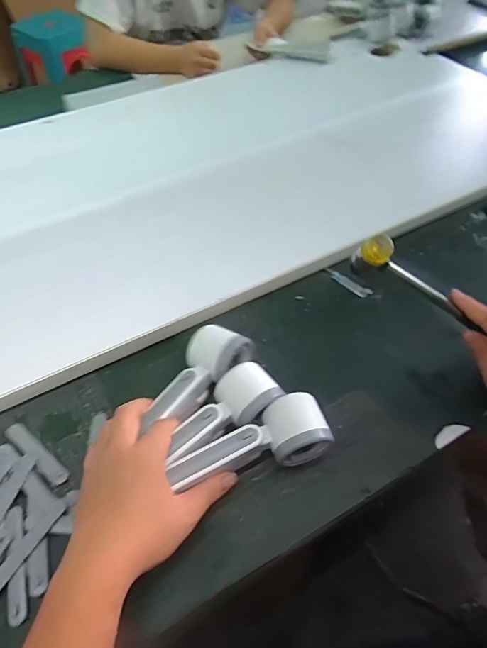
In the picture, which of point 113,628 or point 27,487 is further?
point 27,487

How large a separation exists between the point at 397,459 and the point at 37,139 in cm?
81.7

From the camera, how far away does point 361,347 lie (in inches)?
20.26

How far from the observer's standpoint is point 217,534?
38.7 cm

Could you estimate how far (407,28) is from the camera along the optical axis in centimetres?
98.5

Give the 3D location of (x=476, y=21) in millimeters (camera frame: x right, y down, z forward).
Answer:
(677, -880, 1229)

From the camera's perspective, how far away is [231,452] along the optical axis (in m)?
0.388

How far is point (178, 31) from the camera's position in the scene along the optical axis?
111.1cm

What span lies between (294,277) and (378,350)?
0.140m

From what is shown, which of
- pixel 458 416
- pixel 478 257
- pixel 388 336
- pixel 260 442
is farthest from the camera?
pixel 478 257

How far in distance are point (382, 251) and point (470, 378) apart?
0.551 ft

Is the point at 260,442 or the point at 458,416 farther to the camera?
the point at 458,416

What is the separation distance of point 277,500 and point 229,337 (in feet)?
0.569

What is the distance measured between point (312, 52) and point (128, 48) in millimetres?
420

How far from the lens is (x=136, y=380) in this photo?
0.490 m

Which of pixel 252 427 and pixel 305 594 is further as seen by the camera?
pixel 305 594

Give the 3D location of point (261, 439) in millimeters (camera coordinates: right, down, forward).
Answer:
(17, 110, 400)

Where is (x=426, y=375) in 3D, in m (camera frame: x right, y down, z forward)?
(0.206, 0.058, 0.477)

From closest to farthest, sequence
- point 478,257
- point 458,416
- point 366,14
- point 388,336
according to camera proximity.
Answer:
point 458,416 < point 388,336 < point 478,257 < point 366,14

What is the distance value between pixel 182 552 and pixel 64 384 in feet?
0.782

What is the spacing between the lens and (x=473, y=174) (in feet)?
3.084

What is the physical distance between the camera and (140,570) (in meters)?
0.327

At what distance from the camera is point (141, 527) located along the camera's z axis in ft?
1.111
